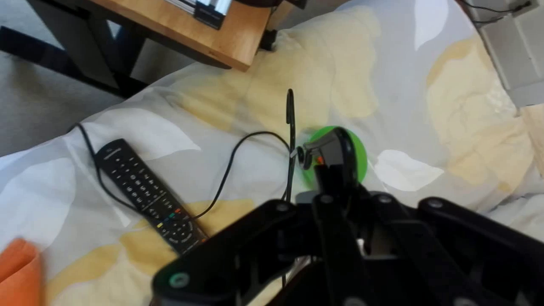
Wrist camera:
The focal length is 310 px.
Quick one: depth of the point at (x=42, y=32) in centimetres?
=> 95.7 cm
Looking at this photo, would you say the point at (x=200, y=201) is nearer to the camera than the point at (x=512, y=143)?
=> yes
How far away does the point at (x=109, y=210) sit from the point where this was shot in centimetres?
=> 45.0 cm
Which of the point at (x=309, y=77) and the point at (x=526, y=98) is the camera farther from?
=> the point at (x=526, y=98)
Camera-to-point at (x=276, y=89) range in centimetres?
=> 54.1 cm
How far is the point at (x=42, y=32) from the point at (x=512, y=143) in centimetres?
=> 133.3 cm
